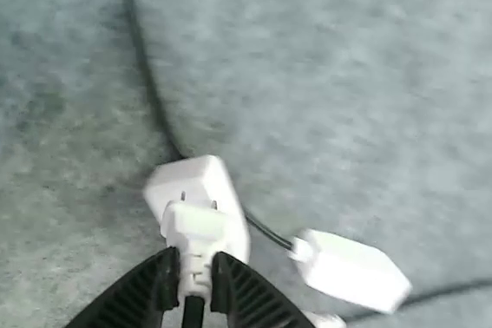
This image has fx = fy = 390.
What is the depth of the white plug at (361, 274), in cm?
20.1
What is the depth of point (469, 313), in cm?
26.5
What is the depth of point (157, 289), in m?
0.11
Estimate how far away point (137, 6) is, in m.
0.14
